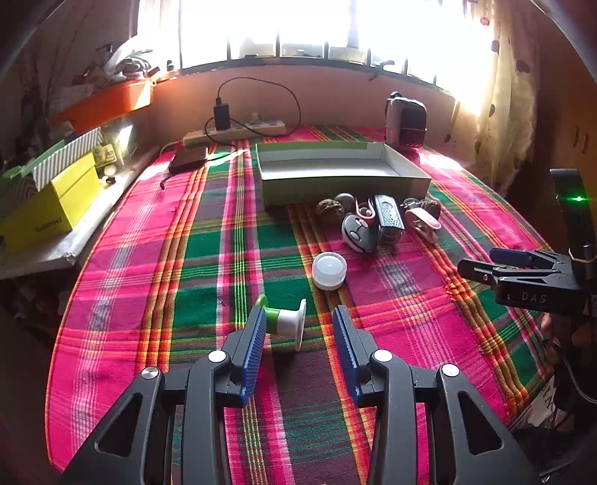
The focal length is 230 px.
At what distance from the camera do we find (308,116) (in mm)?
601

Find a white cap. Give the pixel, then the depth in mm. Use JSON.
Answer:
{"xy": [329, 270], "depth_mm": 176}

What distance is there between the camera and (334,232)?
236mm

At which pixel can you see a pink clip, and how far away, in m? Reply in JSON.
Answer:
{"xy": [423, 222], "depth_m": 0.225}

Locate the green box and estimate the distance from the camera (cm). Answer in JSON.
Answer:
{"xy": [335, 184], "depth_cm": 26.4}

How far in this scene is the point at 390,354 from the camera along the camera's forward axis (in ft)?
0.246

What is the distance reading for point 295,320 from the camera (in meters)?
0.127

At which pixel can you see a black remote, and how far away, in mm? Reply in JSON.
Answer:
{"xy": [389, 217], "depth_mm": 221}

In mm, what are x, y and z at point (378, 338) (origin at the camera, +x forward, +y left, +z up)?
(150, -58, -61)

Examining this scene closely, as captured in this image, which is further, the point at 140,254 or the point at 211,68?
the point at 211,68

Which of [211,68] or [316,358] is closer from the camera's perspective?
[316,358]

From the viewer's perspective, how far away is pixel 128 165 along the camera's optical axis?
1.363ft

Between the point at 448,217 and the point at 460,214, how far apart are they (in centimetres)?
3.5

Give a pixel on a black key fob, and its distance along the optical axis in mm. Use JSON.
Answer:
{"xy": [356, 231], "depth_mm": 208}

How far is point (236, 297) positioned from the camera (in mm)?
175

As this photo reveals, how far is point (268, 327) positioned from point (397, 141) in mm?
495

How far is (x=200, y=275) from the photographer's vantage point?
0.624ft

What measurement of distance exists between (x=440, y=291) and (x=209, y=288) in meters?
0.204

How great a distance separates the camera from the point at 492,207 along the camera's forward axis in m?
0.315

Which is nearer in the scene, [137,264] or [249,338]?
[249,338]

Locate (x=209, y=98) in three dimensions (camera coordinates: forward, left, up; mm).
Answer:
(503, 251, 435)

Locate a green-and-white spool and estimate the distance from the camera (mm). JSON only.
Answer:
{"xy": [284, 321], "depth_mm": 128}

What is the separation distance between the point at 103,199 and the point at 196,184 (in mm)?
209
